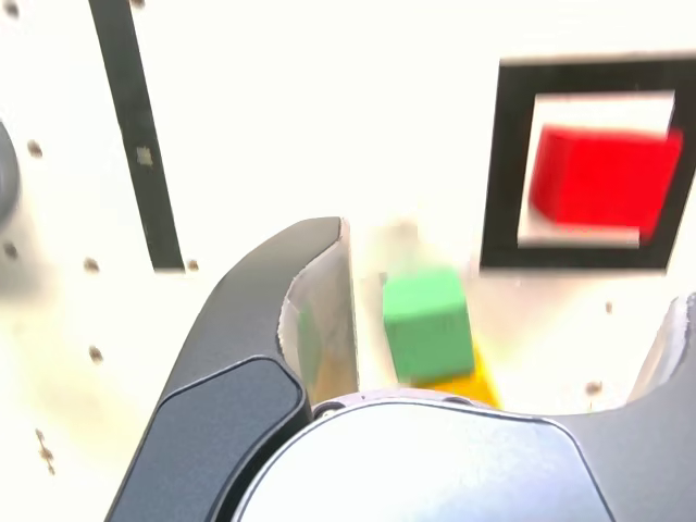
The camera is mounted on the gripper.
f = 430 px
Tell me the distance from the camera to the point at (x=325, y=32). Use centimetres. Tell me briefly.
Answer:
About 19.5cm.
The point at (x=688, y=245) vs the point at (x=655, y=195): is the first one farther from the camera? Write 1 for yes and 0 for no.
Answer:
1
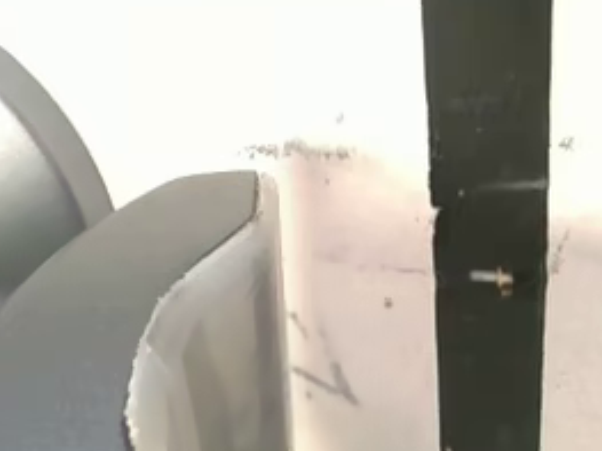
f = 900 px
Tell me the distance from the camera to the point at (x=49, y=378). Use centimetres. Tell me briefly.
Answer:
About 8.3cm.
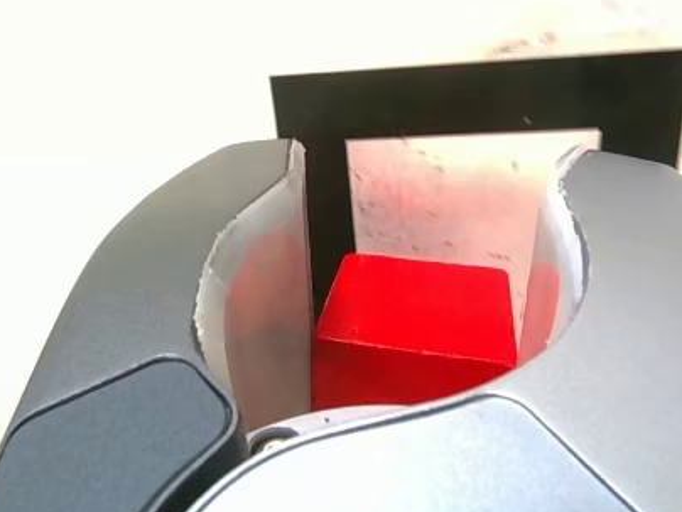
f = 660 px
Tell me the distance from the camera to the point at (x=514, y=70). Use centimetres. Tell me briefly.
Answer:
About 15.4cm.
